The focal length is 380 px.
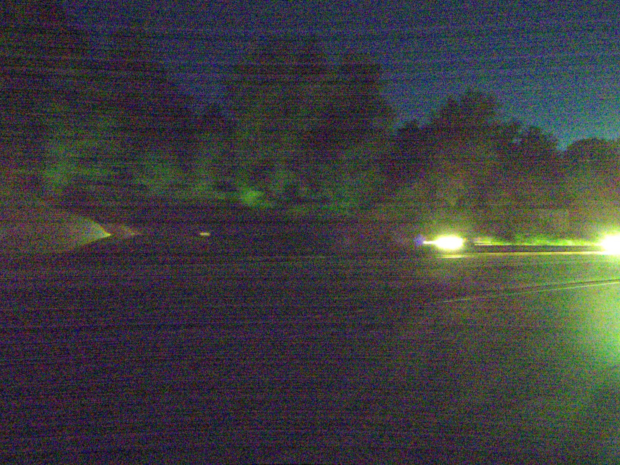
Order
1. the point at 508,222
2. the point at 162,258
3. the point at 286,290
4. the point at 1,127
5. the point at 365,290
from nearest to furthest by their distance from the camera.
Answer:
the point at 162,258
the point at 286,290
the point at 365,290
the point at 1,127
the point at 508,222

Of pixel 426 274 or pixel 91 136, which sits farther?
pixel 91 136

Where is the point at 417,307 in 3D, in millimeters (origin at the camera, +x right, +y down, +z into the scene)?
(2228, 1507, 8022)

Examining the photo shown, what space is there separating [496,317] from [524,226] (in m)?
42.5

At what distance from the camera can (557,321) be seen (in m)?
7.45

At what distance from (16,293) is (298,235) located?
205 inches

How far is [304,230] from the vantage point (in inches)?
345

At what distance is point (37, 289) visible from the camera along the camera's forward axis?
5.87 meters

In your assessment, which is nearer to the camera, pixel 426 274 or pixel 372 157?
pixel 426 274

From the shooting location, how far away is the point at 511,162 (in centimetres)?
6100

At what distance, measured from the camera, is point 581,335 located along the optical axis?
6.32 metres

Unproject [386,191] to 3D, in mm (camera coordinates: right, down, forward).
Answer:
(7456, -3836, 37513)

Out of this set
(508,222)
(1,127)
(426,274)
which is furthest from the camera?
(508,222)

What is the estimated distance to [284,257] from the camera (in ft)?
28.5

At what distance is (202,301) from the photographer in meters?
6.85

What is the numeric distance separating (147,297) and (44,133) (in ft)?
84.2

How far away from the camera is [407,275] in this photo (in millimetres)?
10845

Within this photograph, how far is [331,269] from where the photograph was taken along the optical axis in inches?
350

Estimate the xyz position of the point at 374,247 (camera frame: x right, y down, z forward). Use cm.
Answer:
(169, 39, 1021)

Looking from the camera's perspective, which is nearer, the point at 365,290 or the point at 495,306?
the point at 495,306

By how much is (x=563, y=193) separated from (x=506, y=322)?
62531mm

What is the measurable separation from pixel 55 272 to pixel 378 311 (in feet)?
18.8

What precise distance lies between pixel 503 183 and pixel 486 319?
51197mm
